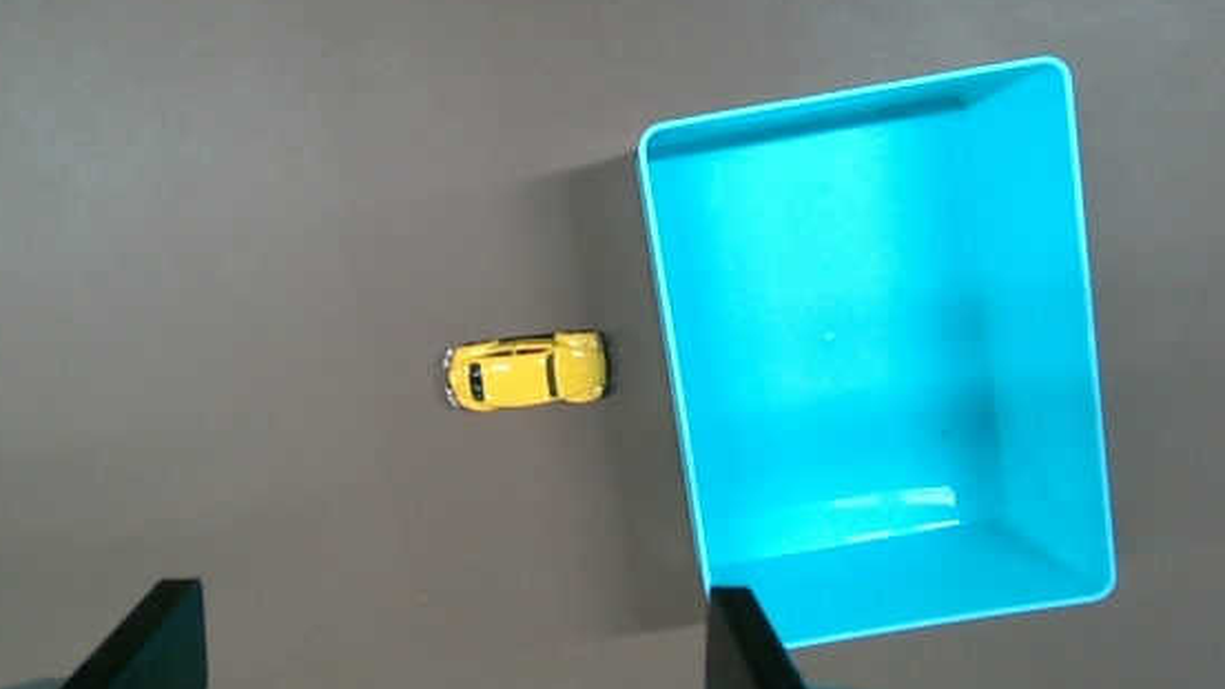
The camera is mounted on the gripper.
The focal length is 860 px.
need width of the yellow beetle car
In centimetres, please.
4.4 centimeters
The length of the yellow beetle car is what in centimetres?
10.6 centimeters
